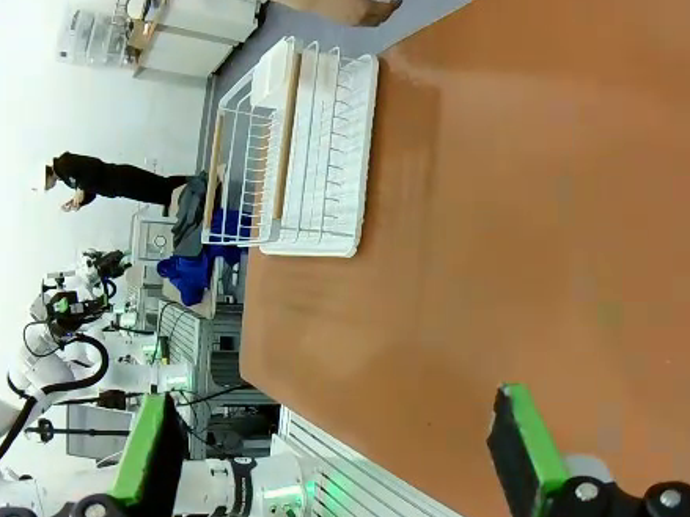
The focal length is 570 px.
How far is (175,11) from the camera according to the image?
4016 mm

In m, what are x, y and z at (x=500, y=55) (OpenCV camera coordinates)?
(0.176, -0.230, 0.600)

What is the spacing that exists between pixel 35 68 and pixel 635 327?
479.3cm

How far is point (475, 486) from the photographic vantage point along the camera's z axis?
1.843ft

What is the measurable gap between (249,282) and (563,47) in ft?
3.140

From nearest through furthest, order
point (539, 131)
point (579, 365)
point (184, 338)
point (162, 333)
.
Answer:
1. point (579, 365)
2. point (539, 131)
3. point (184, 338)
4. point (162, 333)

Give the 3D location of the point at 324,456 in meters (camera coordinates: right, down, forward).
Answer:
(-0.040, 0.386, 1.065)

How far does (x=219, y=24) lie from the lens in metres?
4.192

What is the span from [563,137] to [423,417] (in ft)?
1.187

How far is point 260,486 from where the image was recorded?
1.085m

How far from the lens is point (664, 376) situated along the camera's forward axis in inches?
15.25

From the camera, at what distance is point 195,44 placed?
4.362 meters

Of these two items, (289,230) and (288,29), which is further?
(288,29)

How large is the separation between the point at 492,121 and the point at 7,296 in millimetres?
4350

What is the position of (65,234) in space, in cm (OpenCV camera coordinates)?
(-222.4, -19.0, 415.1)

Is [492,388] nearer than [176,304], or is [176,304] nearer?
[492,388]

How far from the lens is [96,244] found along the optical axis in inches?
168.41

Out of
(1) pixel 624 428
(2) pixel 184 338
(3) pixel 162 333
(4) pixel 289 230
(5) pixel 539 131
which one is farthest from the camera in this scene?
(3) pixel 162 333

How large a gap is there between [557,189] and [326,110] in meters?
0.586

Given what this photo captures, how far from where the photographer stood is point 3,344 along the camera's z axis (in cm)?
387.8

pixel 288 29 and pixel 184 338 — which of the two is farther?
pixel 288 29

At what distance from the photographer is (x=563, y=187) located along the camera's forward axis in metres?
0.506

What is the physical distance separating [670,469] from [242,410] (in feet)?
7.767
